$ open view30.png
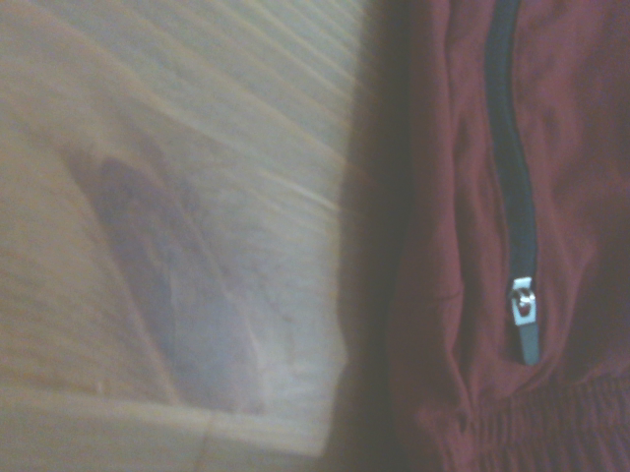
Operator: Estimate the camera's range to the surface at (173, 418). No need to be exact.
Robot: 11 cm.
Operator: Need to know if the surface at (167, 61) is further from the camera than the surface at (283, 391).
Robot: no
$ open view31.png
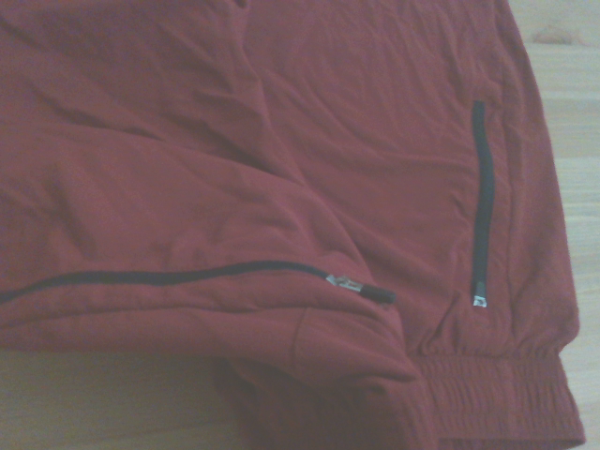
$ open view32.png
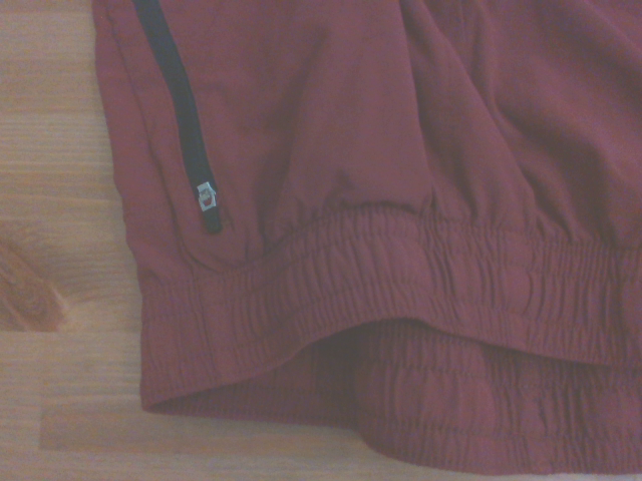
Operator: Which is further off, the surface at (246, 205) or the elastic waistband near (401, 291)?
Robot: the surface at (246, 205)
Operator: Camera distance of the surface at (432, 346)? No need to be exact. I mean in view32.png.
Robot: That's 21 cm.
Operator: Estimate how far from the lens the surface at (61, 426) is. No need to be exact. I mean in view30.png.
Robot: That's 9 cm.
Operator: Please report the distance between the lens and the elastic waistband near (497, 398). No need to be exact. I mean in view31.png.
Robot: Maybe 31 cm.
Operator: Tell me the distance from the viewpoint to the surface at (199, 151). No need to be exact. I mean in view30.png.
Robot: About 11 cm from the camera.
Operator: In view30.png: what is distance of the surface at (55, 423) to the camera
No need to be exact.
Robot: I'd estimate 9 cm.
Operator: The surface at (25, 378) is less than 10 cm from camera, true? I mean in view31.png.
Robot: no
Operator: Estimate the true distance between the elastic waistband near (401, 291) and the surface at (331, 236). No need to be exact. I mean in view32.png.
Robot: Just about 3 cm.
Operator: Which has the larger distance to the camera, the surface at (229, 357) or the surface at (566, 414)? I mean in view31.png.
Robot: I think the surface at (566, 414).
